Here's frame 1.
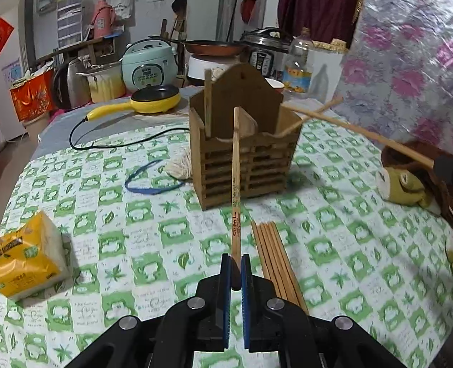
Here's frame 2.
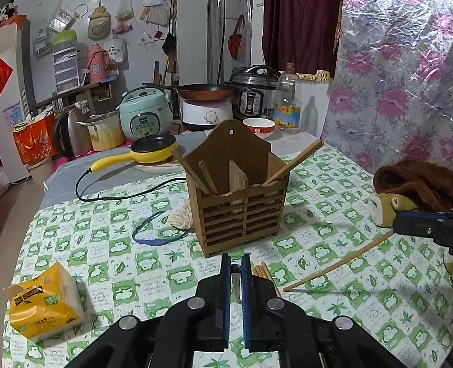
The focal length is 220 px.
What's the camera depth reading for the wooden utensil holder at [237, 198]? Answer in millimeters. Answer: 308
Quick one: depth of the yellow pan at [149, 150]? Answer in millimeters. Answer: 614
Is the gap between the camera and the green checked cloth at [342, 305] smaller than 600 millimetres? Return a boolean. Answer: true
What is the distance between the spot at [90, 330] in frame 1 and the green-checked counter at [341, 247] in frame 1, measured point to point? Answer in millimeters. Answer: 361
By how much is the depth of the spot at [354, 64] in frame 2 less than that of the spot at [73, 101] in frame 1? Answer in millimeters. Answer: 136
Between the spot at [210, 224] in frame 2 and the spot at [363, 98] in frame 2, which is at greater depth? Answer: spot at [363, 98] in frame 2
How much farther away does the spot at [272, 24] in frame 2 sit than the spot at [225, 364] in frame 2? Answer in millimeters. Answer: 705
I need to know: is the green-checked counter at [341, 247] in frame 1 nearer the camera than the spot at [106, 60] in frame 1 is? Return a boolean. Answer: true
